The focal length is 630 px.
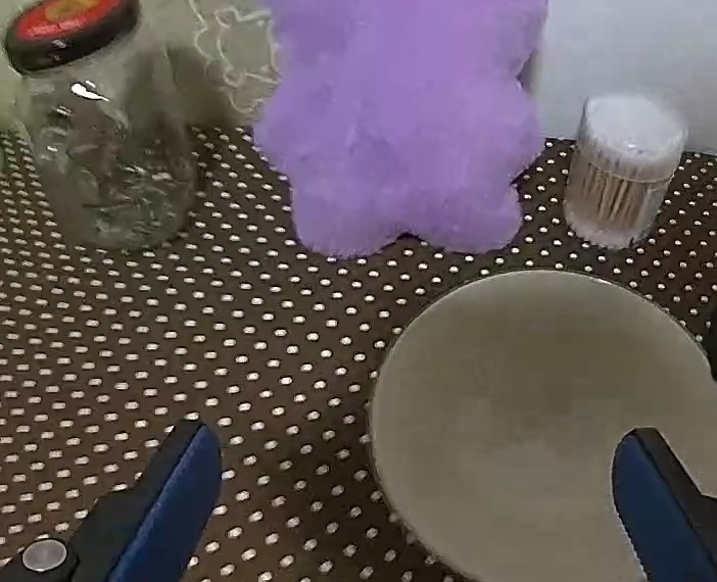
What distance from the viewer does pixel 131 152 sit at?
29.1cm

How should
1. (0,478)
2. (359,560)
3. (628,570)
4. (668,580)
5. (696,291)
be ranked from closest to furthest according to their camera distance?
(668,580) < (628,570) < (359,560) < (0,478) < (696,291)

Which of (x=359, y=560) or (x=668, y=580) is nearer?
(x=668, y=580)

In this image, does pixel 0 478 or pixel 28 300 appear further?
pixel 28 300

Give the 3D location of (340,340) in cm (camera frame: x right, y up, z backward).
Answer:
(-0.9, -2.4, -30.3)

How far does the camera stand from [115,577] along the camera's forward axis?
0.249 ft

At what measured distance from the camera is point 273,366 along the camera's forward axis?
29.9cm

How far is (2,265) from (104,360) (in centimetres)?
11.5

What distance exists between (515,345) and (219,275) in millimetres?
170

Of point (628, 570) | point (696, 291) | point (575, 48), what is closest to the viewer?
point (628, 570)

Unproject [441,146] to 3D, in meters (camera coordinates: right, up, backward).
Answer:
(0.037, 0.065, -0.275)

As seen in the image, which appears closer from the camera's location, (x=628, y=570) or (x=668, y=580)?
(x=668, y=580)

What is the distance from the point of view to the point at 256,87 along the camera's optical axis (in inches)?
15.82

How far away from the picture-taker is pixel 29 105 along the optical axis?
26.3 cm

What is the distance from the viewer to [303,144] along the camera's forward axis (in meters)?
0.291

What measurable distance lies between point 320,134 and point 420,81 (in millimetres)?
53

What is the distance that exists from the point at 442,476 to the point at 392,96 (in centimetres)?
16.1

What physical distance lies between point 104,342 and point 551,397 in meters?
0.222

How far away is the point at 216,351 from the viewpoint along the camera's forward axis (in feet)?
0.997

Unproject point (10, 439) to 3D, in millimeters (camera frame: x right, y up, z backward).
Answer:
(-178, -76, -279)

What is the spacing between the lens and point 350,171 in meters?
0.288

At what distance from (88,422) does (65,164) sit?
0.405 feet

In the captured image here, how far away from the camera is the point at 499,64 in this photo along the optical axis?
267 millimetres
